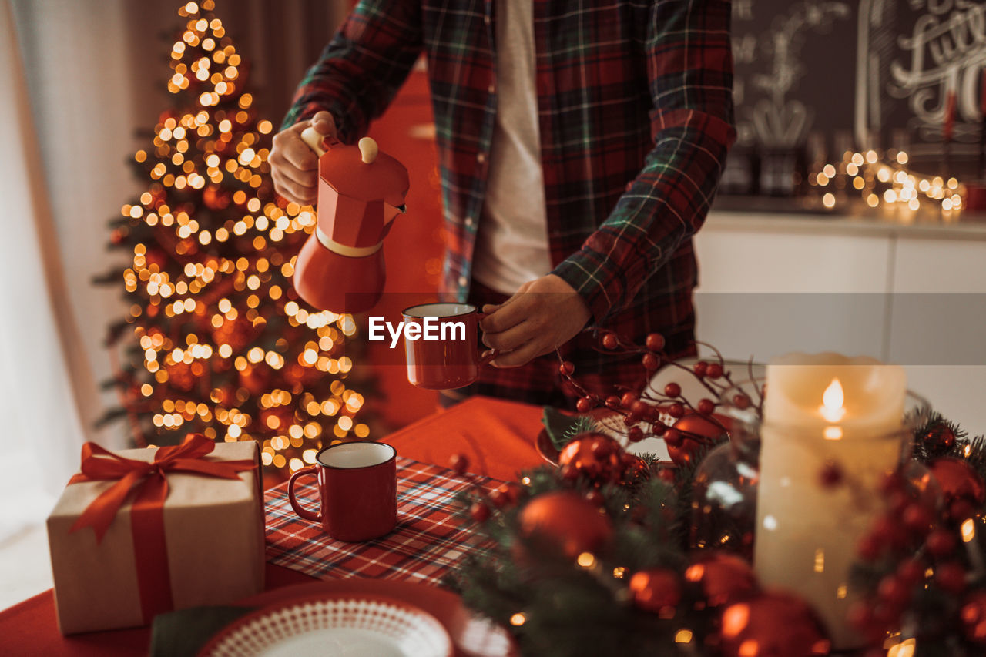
Can you tell how far the plaid table runner is from the camera (centimetres)? Spell it out.
One hundred twenty centimetres.

From where the camera is, is the white pillar candle the more distant one compared to the red moka pot? Answer yes or no.
No.

Find the distance between the plate with red pattern at (333, 631) and the red moka pot at (349, 224). Measure in centimetres. Spell it out.
Forty-nine centimetres.

Depth estimate for the gift box at (155, 531), please. Measure in centimetres. Spell it out.
One hundred seven centimetres.

Are the camera and the plate with red pattern at (333, 631) separated by more than 200 centimetres? Answer yes or no.
No.

Depth of point (278, 531) from the viewer (centimetres)? Spell it out.
One hundred twenty-six centimetres.

